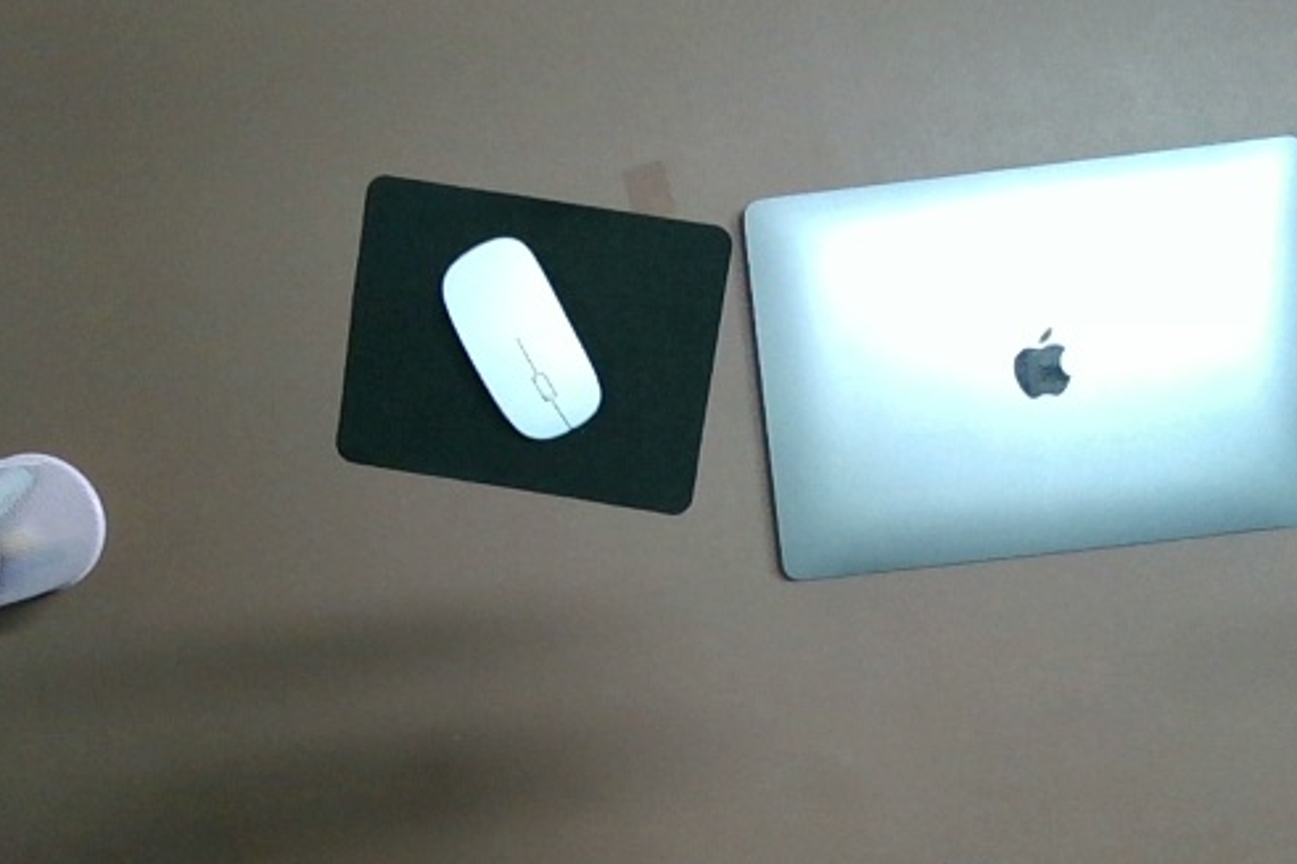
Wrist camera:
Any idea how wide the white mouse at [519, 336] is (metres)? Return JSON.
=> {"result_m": 0.055}
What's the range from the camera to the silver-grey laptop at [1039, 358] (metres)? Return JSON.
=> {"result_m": 0.558}
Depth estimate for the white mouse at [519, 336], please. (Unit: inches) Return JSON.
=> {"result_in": 21.6}
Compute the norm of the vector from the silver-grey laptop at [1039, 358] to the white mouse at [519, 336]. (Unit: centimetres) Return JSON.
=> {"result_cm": 28.2}
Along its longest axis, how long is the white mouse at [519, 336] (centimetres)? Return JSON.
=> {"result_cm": 11.1}
